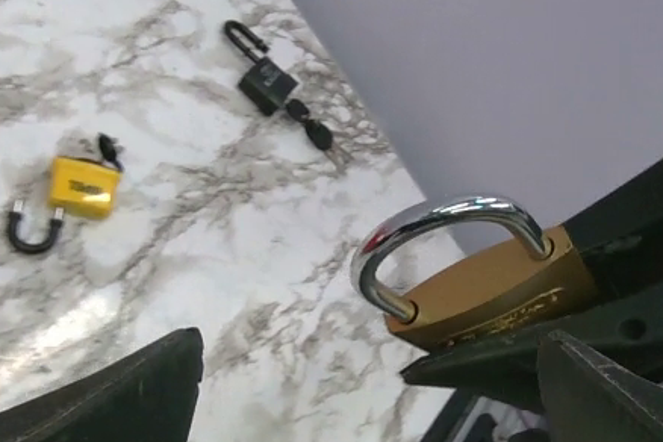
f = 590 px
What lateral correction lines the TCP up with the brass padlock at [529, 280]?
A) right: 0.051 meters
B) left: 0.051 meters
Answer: A
